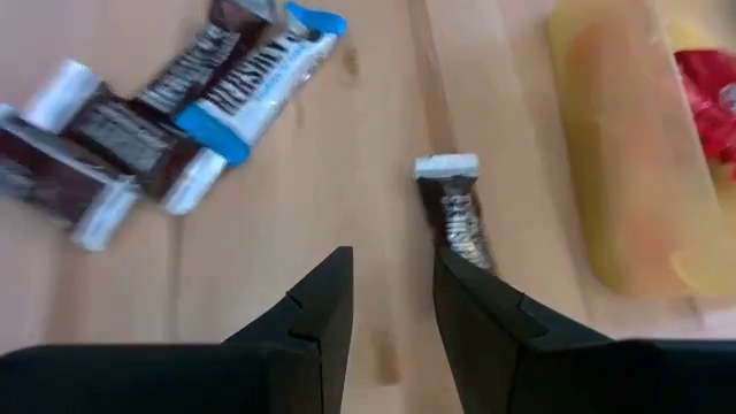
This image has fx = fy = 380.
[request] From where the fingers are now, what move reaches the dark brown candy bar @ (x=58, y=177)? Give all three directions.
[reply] Left by 13.2 cm, up by 1.4 cm, forward by 4.5 cm
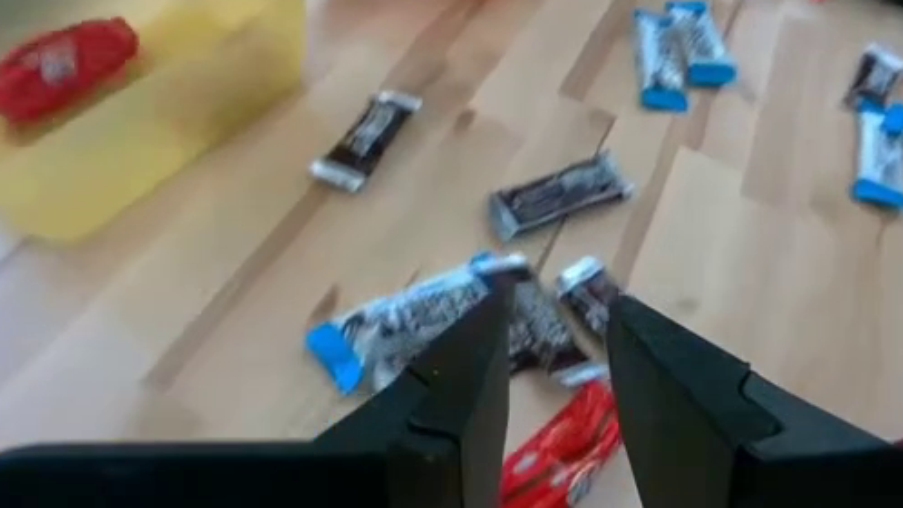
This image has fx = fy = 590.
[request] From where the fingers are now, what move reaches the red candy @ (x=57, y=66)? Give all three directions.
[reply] Left by 25.2 cm, up by 2.6 cm, forward by 22.2 cm
